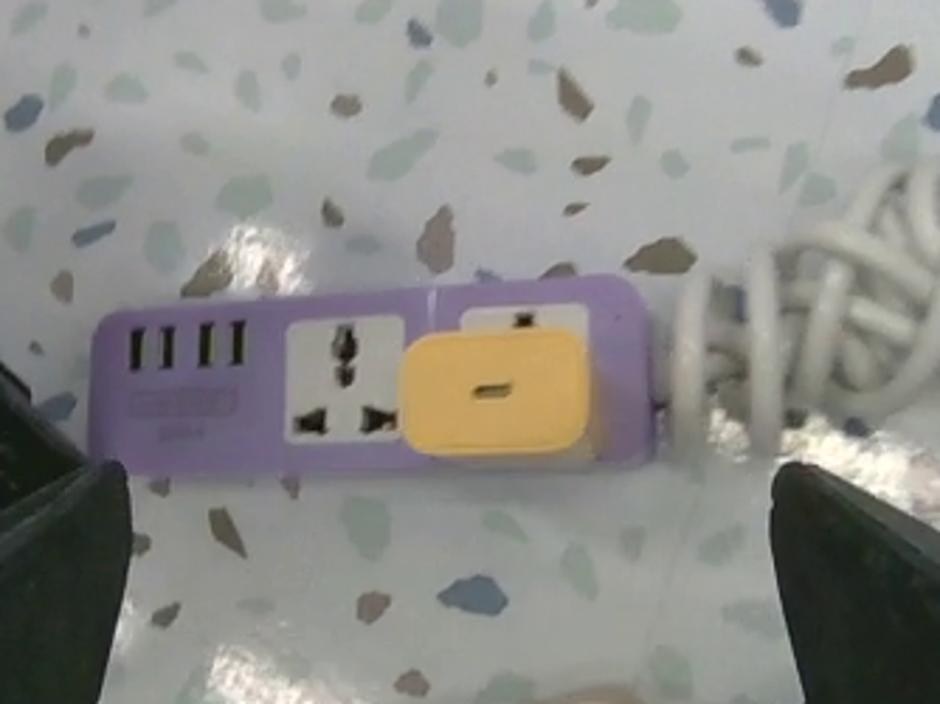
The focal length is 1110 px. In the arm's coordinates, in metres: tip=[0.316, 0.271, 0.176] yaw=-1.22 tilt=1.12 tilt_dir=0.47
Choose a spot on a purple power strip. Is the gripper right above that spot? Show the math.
Purple power strip: at (240, 384)
Spot straight below the gripper: (604, 557)
Gap right in the picture ≈ -0.094 m
Gap up in the picture ≈ 0.046 m
Picture right, in the arm's axes = (cos(yaw), sin(yaw)) = (cos(-1.22), sin(-1.22)) = (0.344, -0.939)
Picture up, in the arm's axes = (-sin(yaw), cos(yaw)) = (0.939, 0.344)
Move = gap right * picture right + gap up * picture up = -0.094 * (0.344, -0.939) + 0.046 * (0.939, 0.344) = (0.011, 0.104) m
Goal = tip + move = (0.316, 0.271) + (0.011, 0.104) = (0.327, 0.375) m
Length of the move = sqrt(0.011^2 + 0.104^2) = 0.105 m
Lined up (within 0.02 m)? 0.105 >= 0.02, so no
